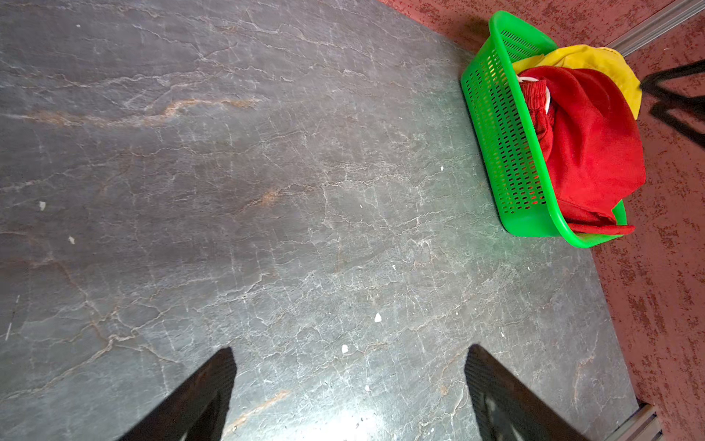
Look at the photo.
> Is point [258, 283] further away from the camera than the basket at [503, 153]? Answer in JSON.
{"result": false}
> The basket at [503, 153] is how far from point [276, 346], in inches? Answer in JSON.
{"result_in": 16.7}
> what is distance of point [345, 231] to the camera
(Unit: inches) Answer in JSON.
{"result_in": 11.2}
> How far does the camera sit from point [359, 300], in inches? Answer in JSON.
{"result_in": 10.6}
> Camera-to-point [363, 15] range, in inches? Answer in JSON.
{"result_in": 15.5}
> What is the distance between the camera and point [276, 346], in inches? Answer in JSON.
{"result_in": 8.7}
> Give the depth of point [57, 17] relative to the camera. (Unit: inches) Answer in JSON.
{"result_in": 8.1}
